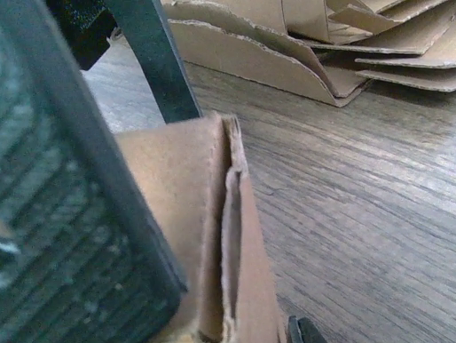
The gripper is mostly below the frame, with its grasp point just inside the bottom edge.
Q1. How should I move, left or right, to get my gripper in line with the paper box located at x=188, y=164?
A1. Left

